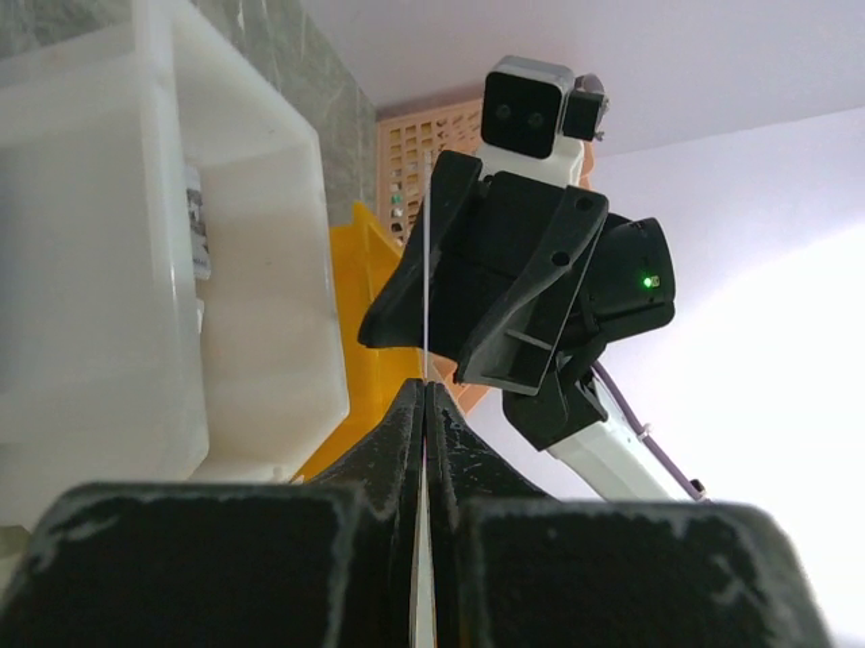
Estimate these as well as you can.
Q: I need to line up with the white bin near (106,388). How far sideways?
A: Maybe 9 centimeters left.
